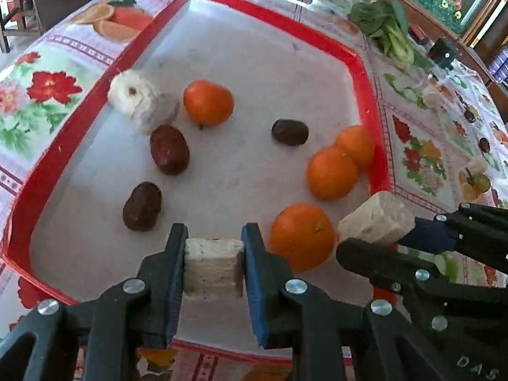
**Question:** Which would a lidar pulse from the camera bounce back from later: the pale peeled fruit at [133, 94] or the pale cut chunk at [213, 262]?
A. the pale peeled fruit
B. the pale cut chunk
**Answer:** A

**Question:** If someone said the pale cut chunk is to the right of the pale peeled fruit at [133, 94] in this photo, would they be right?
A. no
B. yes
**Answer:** B

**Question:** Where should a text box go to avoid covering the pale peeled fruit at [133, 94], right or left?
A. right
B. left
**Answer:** A

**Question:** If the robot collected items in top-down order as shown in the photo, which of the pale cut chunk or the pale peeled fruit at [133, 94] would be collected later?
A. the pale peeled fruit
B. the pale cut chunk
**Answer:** B

